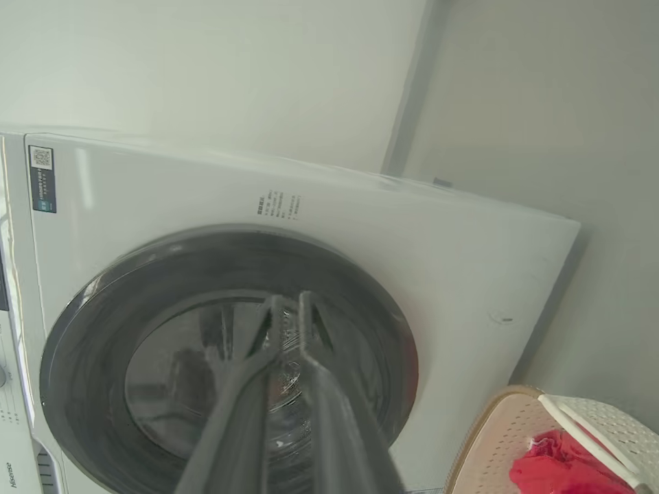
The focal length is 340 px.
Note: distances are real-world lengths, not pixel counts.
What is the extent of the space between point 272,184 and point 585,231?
437mm

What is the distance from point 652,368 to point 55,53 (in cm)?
118.9

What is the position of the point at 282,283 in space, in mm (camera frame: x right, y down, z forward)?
(-50, 38, 352)

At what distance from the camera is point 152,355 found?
0.384 meters

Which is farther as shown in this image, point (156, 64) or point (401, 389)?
point (156, 64)

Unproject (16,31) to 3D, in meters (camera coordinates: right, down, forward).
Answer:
(-0.689, -0.484, 0.680)

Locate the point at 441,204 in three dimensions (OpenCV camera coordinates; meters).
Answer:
(0.130, -0.050, 0.422)

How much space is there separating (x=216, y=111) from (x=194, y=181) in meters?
0.594

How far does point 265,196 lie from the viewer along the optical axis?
1.172 feet

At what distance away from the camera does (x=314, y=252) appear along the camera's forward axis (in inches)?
13.41

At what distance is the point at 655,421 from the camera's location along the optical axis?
0.392 m

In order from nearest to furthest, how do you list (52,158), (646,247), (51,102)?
(52,158), (646,247), (51,102)

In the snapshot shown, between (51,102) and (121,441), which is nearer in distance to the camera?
(121,441)

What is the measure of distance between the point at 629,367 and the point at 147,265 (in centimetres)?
56.8

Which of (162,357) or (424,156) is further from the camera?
(424,156)

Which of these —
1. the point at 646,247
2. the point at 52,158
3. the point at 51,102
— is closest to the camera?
the point at 52,158

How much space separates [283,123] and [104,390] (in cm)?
74.1

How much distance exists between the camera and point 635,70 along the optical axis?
0.442 metres

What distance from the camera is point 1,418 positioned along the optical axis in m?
0.367

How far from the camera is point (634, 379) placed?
0.421 m

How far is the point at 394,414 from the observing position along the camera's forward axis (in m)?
0.476

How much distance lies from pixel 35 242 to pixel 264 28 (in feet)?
2.419

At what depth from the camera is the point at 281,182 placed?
0.358 metres
